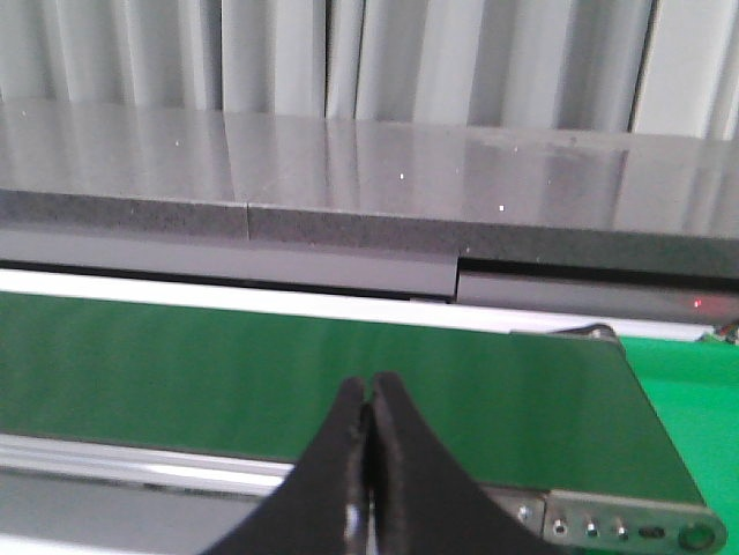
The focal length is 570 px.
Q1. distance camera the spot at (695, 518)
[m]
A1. 0.263

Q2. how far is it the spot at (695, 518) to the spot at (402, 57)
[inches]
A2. 39.2

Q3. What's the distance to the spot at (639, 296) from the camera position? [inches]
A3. 23.0

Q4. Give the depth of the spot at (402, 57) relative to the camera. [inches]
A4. 43.6

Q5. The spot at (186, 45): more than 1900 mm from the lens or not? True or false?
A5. False.

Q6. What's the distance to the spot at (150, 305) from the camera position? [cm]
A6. 42.9

